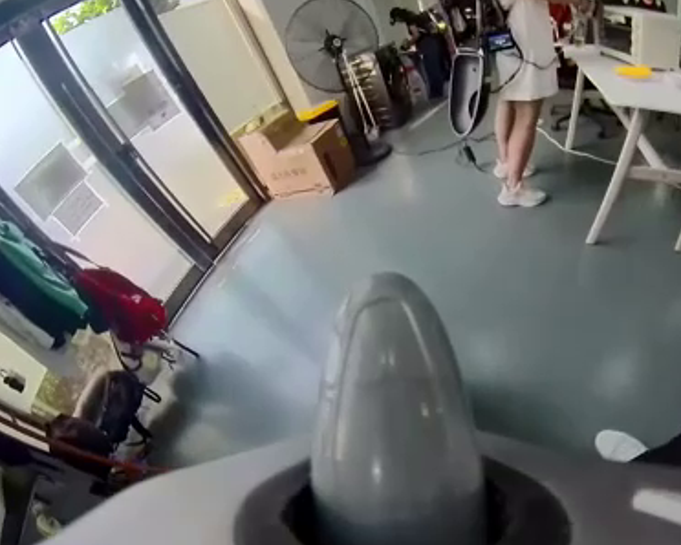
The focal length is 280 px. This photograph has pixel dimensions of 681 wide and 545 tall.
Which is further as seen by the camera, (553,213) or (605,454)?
(553,213)

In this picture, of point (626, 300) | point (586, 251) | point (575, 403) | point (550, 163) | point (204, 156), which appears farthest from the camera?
point (204, 156)

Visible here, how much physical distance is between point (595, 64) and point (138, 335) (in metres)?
2.724

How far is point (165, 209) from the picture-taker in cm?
193.7

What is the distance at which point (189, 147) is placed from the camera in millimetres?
2018

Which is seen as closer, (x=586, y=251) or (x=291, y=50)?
(x=586, y=251)

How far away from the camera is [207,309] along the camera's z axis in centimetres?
196.2

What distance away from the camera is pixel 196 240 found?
217.1 cm

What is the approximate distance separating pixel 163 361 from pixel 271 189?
1.679 metres

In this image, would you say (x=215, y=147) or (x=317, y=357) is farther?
(x=215, y=147)

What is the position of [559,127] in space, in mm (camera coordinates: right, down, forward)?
(1675, -1192, 1645)

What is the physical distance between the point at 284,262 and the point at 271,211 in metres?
0.802

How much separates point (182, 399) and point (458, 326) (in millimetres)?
1640

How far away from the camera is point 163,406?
5.101 ft

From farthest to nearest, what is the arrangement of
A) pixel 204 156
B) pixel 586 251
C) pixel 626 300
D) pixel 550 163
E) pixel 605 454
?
pixel 204 156 > pixel 550 163 > pixel 586 251 > pixel 626 300 > pixel 605 454

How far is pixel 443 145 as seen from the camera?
210.3cm

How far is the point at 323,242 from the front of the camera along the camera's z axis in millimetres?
1872

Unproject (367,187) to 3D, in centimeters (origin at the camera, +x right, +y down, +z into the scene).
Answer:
(19.7, -66.6, 210.9)

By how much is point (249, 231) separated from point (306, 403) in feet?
5.637

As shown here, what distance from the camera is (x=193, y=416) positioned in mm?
1405

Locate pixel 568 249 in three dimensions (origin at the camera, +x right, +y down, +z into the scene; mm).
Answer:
(1066, -123, 1046)

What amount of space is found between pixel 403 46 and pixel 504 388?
3.926 meters

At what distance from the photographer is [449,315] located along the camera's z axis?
3.719 feet
